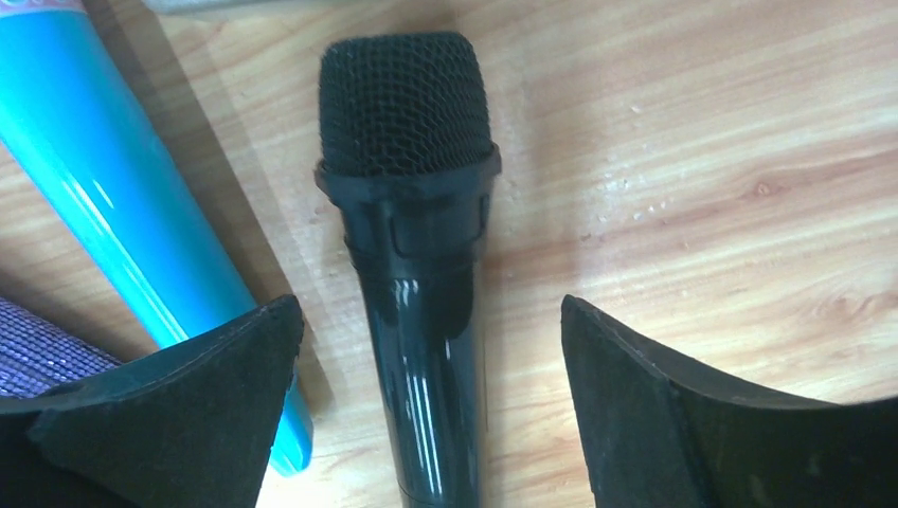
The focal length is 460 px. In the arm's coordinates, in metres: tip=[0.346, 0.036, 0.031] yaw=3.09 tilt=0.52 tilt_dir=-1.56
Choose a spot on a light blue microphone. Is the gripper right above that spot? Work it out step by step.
Light blue microphone: pixel (79, 138)
Spot straight below the gripper: (426, 306)
Offset right in the image: about -0.090 m
Offset up in the image: about 0.056 m
Image right, in the arm's axes = (cos(yaw), sin(yaw)) = (cos(3.09), sin(3.09)) = (-0.999, 0.052)
Image up, in the arm's axes = (-sin(yaw), cos(yaw)) = (-0.052, -0.999)
Move = offset right * image right + offset up * image up = -0.090 * (-0.999, 0.052) + 0.056 * (-0.052, -0.999) = (0.087, -0.061) m
New position = tip + move = (0.346, 0.036) + (0.087, -0.061) = (0.433, -0.025) m
Length of the move = sqrt(0.087^2 + (-0.061)^2) = 0.106 m
Lined up (within 0.02 m)? 0.106 >= 0.02, so no
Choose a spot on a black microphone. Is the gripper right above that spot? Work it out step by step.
Black microphone: pixel (410, 166)
Spot straight below the gripper: (426, 306)
Offset right in the image: about -0.001 m
Offset up in the image: about 0.050 m
Image right, in the arm's axes = (cos(yaw), sin(yaw)) = (cos(3.09), sin(3.09)) = (-0.999, 0.052)
Image up, in the arm's axes = (-sin(yaw), cos(yaw)) = (-0.052, -0.999)
Move = offset right * image right + offset up * image up = -0.001 * (-0.999, 0.052) + 0.050 * (-0.052, -0.999) = (-0.002, -0.050) m
New position = tip + move = (0.346, 0.036) + (-0.002, -0.050) = (0.344, -0.014) m
Length of the move = sqrt((-0.002)^2 + (-0.050)^2) = 0.050 m
Lined up (within 0.02 m)? 0.050 >= 0.02, so no
